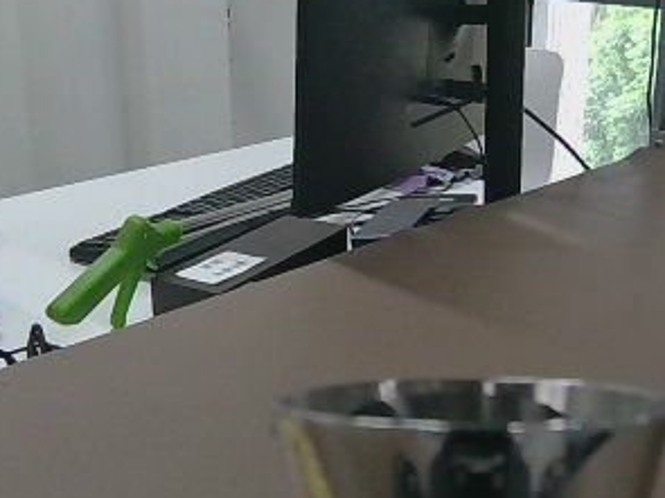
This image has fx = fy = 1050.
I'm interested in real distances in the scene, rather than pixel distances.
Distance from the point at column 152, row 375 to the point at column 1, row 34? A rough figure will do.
89 inches
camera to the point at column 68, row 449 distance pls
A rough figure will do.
25 inches
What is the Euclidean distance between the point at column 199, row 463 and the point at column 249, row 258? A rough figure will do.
17 inches
